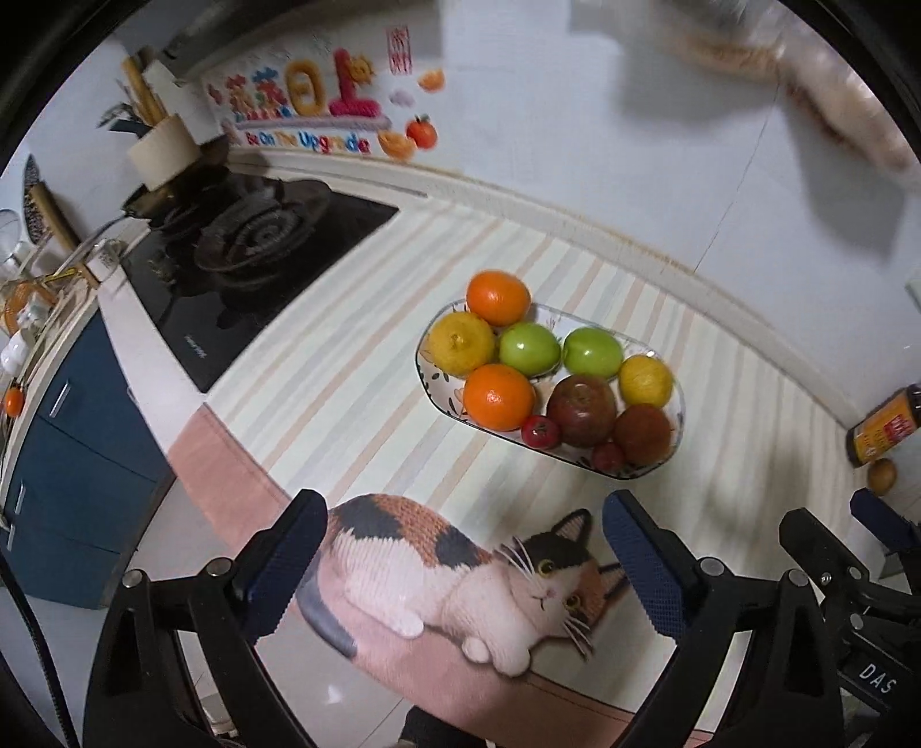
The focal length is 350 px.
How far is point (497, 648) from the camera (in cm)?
23.9
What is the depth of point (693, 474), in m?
0.31
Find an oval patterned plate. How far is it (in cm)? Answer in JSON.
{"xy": [446, 390], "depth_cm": 34.0}
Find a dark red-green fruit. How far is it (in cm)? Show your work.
Position in the image: (583, 403)
Edges: (581, 375), (581, 447)
Apparent size = 447 − 375 = 72 px
Real size ≈ 6.1 cm
Depth = focal length × real size ÷ apparent size = 350 × 6.1 ÷ 72 = 29.7 cm
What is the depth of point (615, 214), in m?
0.39
